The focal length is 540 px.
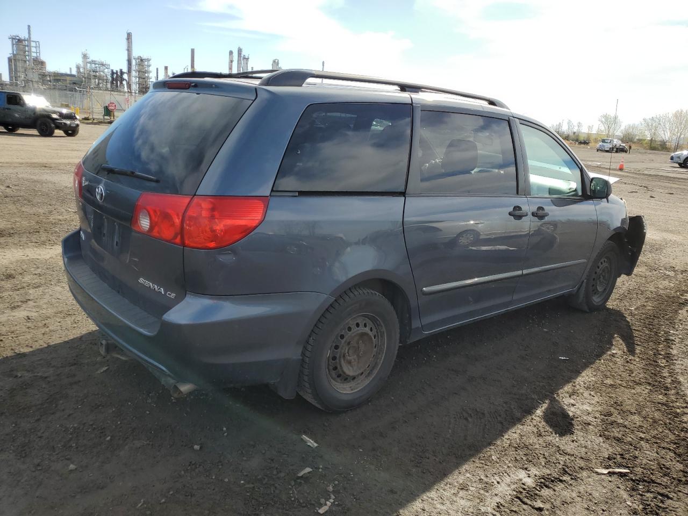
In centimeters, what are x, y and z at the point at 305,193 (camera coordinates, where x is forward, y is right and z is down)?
(272, -20, -33)

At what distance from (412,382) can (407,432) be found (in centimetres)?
62

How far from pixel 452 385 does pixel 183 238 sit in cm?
212

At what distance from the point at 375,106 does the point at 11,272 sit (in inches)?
157

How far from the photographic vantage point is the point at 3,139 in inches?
784

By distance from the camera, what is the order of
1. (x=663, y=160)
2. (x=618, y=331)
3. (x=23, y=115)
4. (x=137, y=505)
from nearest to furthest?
1. (x=137, y=505)
2. (x=618, y=331)
3. (x=23, y=115)
4. (x=663, y=160)

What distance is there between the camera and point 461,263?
356 centimetres

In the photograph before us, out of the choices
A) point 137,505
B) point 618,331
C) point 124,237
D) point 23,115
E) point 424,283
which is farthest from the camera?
point 23,115

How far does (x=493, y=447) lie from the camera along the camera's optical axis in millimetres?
2994

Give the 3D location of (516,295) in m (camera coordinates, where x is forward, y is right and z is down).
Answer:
(4.21, 1.35, 0.29)

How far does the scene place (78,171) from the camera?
3.45 m

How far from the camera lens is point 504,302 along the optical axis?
4.13 m

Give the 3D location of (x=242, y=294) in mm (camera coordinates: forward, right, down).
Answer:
(2535, -477, 171)

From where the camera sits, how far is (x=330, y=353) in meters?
3.04

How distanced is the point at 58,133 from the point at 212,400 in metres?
27.9

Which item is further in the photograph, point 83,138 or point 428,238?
point 83,138

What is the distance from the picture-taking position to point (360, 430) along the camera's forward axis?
307cm

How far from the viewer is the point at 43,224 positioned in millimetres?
6992

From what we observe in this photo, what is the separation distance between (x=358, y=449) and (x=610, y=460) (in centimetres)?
139

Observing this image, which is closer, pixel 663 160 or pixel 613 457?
pixel 613 457

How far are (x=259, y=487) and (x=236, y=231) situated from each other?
120 centimetres

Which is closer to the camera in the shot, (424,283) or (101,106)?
(424,283)

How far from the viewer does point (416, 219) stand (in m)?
3.22
